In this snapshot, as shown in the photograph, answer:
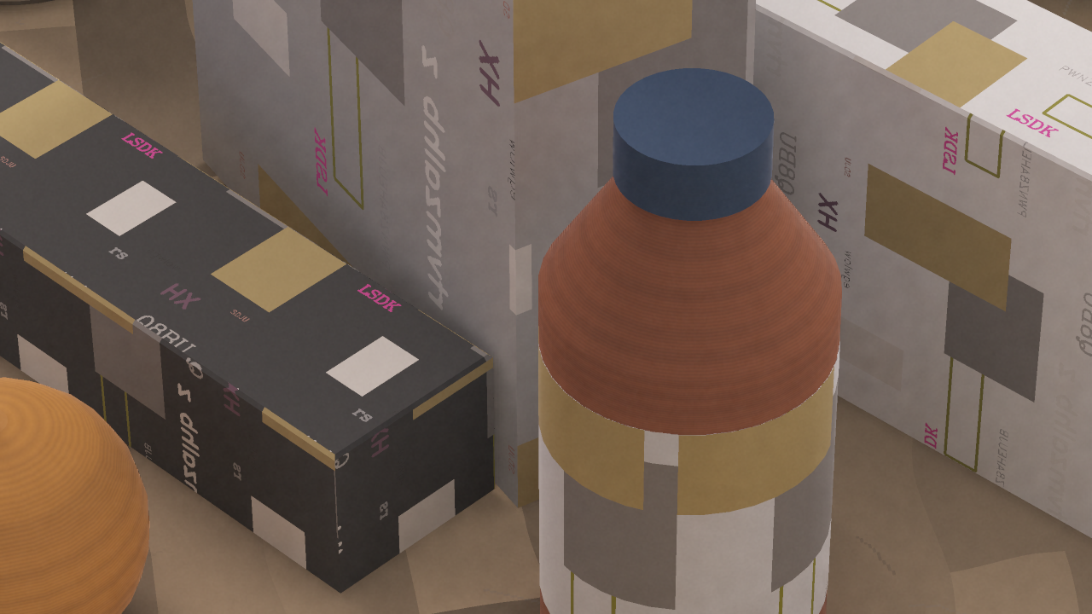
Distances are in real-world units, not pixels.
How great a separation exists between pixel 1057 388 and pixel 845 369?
6.1cm

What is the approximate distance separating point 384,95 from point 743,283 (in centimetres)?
12.5

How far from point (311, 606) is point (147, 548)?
4.2 cm

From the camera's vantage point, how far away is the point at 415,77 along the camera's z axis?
0.92 meters

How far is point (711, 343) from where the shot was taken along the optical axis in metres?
0.84

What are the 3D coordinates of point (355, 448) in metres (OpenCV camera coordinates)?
(-0.039, 0.029, 0.913)

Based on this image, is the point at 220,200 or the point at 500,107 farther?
the point at 220,200

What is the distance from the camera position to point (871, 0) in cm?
93.7

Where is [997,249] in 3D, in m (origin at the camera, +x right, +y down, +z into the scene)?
(0.092, -0.012, 0.921)

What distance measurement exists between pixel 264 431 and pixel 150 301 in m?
0.04

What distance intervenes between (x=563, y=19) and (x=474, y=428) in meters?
0.10

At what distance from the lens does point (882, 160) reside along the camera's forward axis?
36.69 inches

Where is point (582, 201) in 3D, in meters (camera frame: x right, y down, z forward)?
(0.007, -0.021, 0.911)

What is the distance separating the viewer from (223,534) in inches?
37.33

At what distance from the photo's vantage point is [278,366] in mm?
931

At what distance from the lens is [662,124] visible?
2.753 feet

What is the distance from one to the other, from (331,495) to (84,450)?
55mm

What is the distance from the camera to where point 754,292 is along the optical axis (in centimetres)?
84.5

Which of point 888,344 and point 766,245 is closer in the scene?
point 766,245

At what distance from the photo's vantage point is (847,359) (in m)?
0.97
